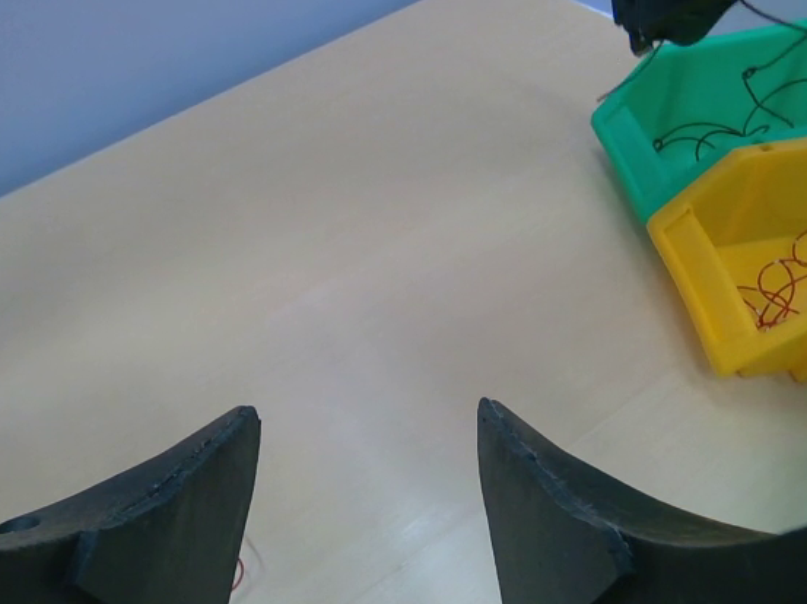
In this image, the yellow bin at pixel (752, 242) sits on the gripper's right.
Along the gripper's pointing direction, the yellow bin lies ahead of the fingertips by 217mm.
